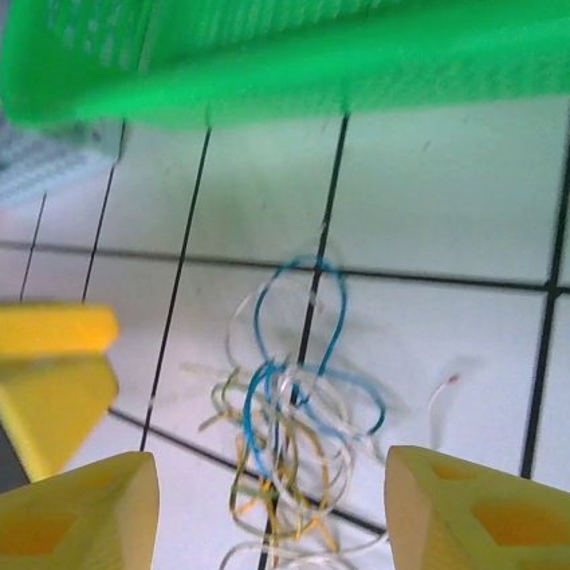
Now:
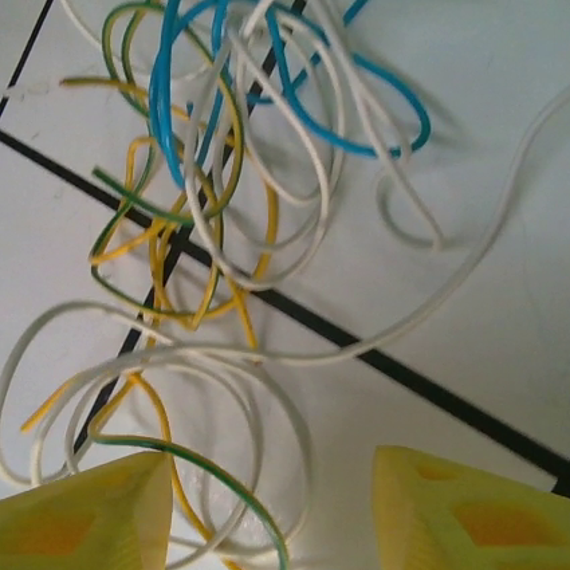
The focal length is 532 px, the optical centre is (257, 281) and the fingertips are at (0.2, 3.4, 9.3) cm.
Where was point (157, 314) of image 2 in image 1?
[275, 536]
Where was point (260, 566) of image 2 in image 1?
out of view
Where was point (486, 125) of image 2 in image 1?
[410, 400]
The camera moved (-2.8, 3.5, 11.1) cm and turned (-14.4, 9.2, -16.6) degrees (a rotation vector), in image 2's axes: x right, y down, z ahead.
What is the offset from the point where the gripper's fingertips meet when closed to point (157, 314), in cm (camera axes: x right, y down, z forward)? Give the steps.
Same point in image 1: (275, 536)
Lens distortion: small
Without the rotation = (275, 536) rotated by (14.4, -9.2, 16.6) degrees = (141, 374)
Parallax in y = 374 - 314 = 60 px
Pixels from centre = 374 - 281 = 93 px
Depth = (focal length × move down - pixels from centre × move ahead) / parallax = (532 × 3.5 - 93 × 11.1) / 60 = (1862 - 1032.3) / 60 = 829.7 / 60 = 13.8 cm
Right of the camera = (x - centre x) × depth / focal length = (157 - 257) × 13.8 / 532 = -2.6 cm
Down from the camera = (y - centre y) × depth / focal length = (314 - 281) × 13.8 / 532 = 0.9 cm
From the fingertips = (right, down, depth) - fingertips = (-2.6, 0.9, 13.8) - (0.2, 3.4, 9.3) = (-2.8, -2.5, 4.5) cm
Between the fingers? no
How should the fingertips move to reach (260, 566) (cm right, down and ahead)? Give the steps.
Same point in image 1: out of view, so can't triangulate
Depth ≈ 11.4 cm
Right of the camera = (x - centre x) × depth / focal length = (260 - 257) × 11.4 / 532 = 0.1 cm
Down from the camera = (y - centre y) × depth / focal length = (566 - 281) × 11.4 / 532 = 6.1 cm
From the fingertips = (right, down, depth) - fingertips = (0.1, 6.1, 11.4) - (0.2, 3.4, 9.3) = (-0.1, 2.7, 2.1) cm
Between the fingers? no
